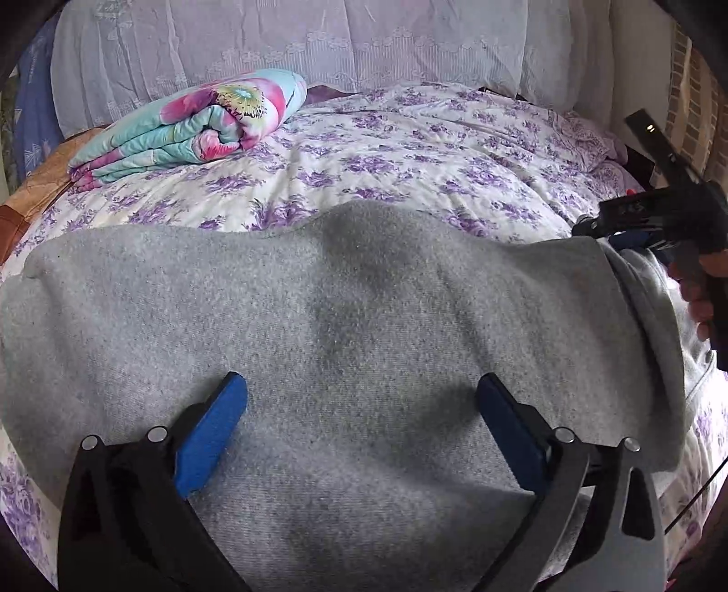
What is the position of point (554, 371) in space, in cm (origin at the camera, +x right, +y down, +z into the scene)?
(9.5, 3.5, 11.1)

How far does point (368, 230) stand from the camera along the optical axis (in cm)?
15.8

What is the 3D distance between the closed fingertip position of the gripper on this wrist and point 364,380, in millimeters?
20

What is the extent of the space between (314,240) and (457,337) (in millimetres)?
96

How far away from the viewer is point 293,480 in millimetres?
80

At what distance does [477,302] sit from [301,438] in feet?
0.334

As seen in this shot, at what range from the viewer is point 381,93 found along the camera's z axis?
0.547 metres

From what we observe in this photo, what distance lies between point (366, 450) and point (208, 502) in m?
0.063

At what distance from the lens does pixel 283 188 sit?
0.860 feet

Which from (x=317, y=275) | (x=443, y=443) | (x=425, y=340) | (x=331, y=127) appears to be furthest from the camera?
(x=331, y=127)

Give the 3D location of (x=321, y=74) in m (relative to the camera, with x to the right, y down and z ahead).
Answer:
(-0.108, -0.598, 0.562)

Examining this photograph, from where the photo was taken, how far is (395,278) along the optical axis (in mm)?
138

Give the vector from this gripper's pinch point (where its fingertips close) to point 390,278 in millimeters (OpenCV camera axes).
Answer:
(14, -45, 8)

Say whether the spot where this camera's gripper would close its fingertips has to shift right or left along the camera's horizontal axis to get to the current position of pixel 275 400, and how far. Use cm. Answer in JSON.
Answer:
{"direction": "left", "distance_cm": 3.4}

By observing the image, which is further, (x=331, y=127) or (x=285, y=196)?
(x=331, y=127)

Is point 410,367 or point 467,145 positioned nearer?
point 410,367

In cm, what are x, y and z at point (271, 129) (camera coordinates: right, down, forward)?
(-14.5, -27.3, 37.6)

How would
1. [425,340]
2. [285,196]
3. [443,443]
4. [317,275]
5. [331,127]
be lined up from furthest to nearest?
[331,127] > [285,196] > [317,275] > [425,340] > [443,443]

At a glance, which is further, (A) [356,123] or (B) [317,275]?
(A) [356,123]

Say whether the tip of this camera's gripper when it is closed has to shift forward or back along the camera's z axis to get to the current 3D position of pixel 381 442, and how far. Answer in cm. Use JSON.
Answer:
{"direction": "back", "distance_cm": 3.4}

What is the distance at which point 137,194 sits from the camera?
0.825 feet

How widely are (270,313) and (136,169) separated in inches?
16.97

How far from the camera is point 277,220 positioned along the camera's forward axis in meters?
0.224

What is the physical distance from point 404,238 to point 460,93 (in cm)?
64.1

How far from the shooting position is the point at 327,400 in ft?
0.346

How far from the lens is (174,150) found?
30.2 cm

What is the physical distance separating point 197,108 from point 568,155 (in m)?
0.830
